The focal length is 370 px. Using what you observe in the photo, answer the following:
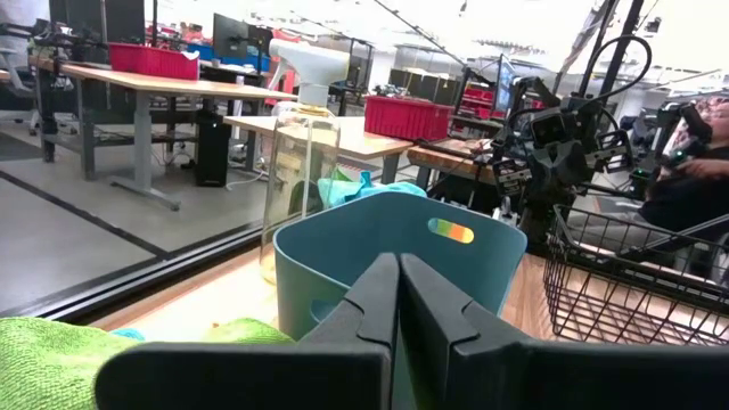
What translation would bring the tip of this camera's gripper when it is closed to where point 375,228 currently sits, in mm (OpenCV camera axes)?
(1, 7, 375)

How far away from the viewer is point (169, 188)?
10.614 ft

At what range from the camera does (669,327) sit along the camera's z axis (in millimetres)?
537

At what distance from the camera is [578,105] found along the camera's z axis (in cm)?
57.7

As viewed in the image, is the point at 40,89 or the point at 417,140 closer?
the point at 417,140

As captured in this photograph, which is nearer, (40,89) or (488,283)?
(488,283)

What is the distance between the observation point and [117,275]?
74.24 inches

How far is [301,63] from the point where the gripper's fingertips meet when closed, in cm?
33.2

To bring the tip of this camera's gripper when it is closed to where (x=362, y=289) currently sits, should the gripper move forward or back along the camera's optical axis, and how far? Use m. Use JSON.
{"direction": "back", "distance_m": 0.030}

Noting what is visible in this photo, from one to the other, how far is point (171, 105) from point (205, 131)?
0.463 m

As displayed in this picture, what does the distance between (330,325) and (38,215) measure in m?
3.092

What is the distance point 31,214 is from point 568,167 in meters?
3.016

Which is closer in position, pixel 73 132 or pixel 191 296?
pixel 191 296

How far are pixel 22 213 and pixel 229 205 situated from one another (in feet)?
4.287

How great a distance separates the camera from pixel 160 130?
381.1 cm

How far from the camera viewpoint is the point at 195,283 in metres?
0.426

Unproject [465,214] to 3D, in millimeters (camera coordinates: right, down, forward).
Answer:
(126, 8, 472)

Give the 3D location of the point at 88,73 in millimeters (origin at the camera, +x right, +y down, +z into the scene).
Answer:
(-1873, -905, 2449)

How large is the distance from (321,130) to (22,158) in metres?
4.145

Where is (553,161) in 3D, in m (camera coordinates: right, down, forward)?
(0.284, -0.072, 0.561)

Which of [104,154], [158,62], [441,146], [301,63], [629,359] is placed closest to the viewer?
[629,359]

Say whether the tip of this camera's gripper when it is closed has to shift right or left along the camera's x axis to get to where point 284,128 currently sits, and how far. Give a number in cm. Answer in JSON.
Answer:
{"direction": "left", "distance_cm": 10.0}

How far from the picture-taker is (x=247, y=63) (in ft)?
16.499

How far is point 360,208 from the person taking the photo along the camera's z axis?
1.457 ft

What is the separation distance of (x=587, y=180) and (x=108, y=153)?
4325 mm

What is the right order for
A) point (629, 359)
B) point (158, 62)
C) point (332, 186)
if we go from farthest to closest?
point (158, 62) → point (332, 186) → point (629, 359)

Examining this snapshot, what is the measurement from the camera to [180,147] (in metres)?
4.129
